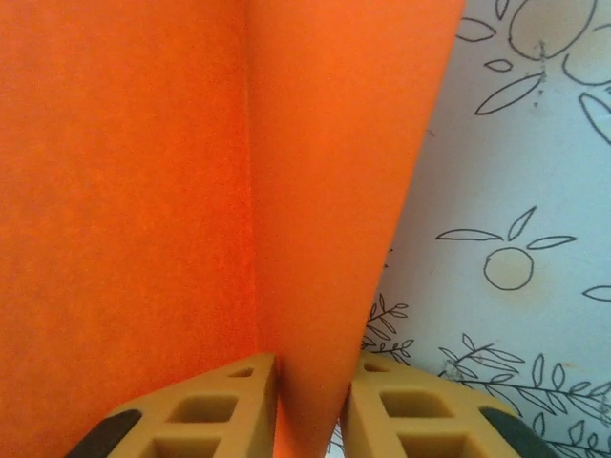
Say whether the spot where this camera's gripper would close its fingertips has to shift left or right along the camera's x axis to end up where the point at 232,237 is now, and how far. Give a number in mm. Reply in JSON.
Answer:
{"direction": "left", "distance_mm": 19}

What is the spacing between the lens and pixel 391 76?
6.1 centimetres

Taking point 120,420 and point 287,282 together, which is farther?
point 287,282

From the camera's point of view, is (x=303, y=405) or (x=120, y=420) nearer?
(x=120, y=420)

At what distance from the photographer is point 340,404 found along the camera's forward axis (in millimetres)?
79

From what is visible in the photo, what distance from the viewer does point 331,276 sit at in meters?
0.07

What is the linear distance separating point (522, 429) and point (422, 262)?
33 mm

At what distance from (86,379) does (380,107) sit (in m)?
0.08

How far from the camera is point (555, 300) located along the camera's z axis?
0.07 m

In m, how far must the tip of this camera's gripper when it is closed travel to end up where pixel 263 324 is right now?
0.02

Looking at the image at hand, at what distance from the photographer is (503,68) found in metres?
0.07

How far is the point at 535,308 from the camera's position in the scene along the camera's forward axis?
0.07m

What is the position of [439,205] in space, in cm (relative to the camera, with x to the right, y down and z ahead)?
(2.8, -0.5, 7.5)

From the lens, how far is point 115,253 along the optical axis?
3.14 inches

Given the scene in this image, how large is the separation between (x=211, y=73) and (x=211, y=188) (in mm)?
27

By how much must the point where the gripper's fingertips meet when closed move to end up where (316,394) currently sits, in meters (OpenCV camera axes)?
(0.001, 0.001, -0.013)

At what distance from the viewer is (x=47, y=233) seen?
0.07 metres

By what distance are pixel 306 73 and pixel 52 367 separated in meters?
0.08

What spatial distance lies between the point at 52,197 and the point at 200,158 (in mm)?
31

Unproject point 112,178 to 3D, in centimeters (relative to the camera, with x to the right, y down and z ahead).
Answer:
(-4.0, -1.1, 7.8)

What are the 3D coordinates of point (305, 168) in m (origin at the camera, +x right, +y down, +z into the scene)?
(0.001, -0.012, 0.073)

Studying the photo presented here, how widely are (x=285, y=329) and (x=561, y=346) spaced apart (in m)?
0.05

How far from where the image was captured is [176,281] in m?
0.09
